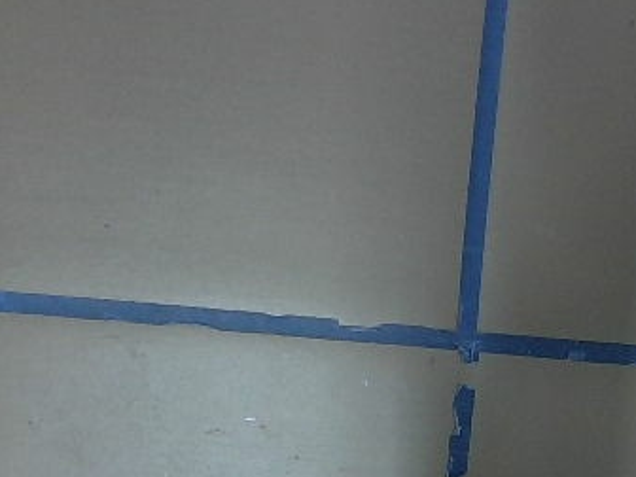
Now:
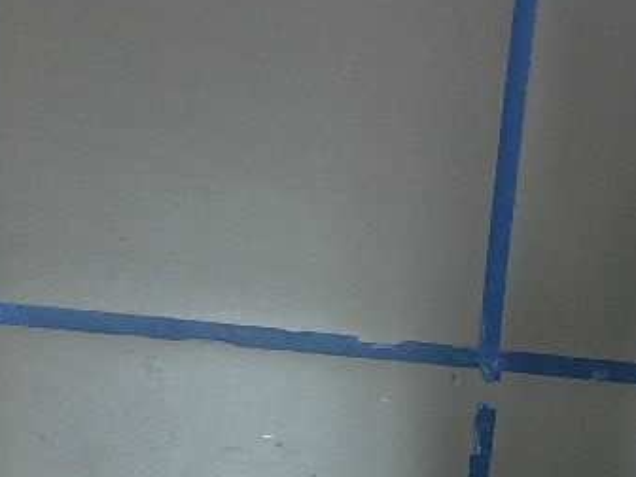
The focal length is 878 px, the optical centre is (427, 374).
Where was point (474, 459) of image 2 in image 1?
[453, 439]
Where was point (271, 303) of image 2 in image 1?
[253, 288]
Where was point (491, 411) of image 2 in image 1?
[470, 392]
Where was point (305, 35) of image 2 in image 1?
[283, 23]
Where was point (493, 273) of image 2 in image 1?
[470, 256]
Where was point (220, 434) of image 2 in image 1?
[204, 417]
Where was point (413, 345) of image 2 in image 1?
[393, 327]
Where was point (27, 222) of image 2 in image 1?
[12, 210]
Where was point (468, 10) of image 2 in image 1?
out of view
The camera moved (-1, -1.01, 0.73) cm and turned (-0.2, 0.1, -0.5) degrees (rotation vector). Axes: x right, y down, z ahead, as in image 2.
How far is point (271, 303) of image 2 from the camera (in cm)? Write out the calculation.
Match in image 1: (253, 288)
Lens distortion: small
Corrected for the turn = (253, 288) rotated by (0.2, -0.1, 0.5) degrees = (252, 283)
Disparity in y = 283 - 303 = -20 px
Pixels from centre = 283 - 374 = -91 px
Depth = (focal length * move down - pixels from centre * move ahead) / disparity = (878 * (-1.01) - (-91) * 0.73) / (-20) = (-886.78 - (-66.43)) / (-20) = -820.35 / (-20) = 41.0 cm
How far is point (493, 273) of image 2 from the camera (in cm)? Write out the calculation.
Match in image 1: (470, 256)
Lens distortion: small
Corrected for the turn = (470, 256) rotated by (0.2, -0.1, 0.5) degrees = (470, 253)
Disparity in x = 470 - 493 = -23 px
Pixels from centre = 470 - 427 = 43 px
Depth = (focal length * move right - pixels from centre * move ahead) / disparity = (878 * (-1) - 43 * 0.73) / (-23) = (-878 - 31.39) / (-23) = -909.39 / (-23) = 39.5 cm
